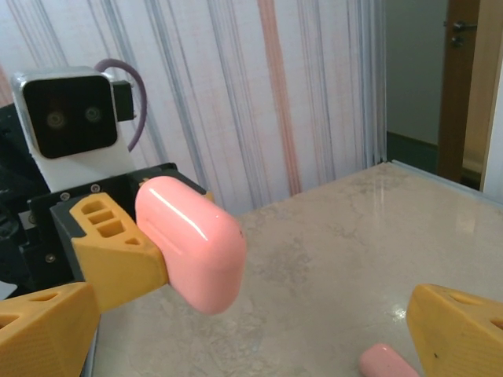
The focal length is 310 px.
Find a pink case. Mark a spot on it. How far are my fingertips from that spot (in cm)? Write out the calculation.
Where the fingertips would meet: at (251, 298), depth ~ 9.4 cm
Pink case: at (200, 239), depth ~ 10.5 cm
Ahead = object depth - fingertip depth = 10.5 - 9.4 = 1.1 cm
Right of the fingertips ~ -1.8 cm
Down from the fingertips ~ -1.6 cm
Total distance = sqrt(ahead**2 + right**2 + down**2) = sqrt(1.1**2 + (-1.8)**2 + (-1.6)**2) = 2.6 cm
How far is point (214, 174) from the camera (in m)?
0.73
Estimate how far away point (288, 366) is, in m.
0.37
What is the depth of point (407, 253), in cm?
49.8
